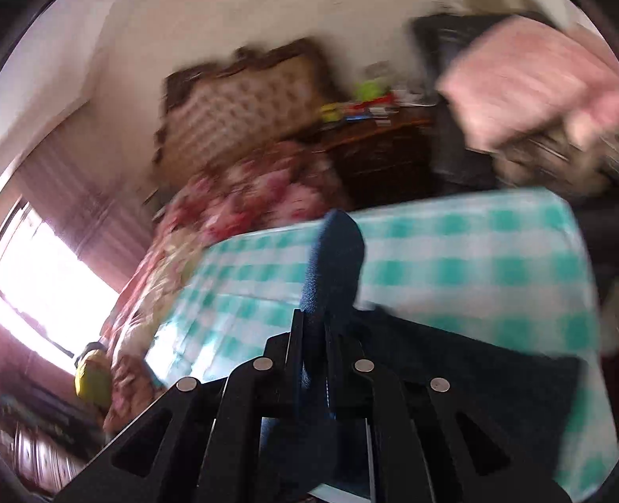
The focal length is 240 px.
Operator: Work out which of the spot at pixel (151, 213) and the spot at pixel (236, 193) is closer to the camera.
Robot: spot at pixel (236, 193)
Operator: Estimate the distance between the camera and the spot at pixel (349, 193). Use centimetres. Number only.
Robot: 119.6
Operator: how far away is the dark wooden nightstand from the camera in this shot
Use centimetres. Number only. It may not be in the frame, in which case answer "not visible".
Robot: 95.3
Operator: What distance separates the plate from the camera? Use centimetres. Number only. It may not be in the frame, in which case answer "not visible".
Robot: not visible
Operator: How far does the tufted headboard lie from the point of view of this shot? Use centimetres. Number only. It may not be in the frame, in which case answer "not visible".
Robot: 136.5
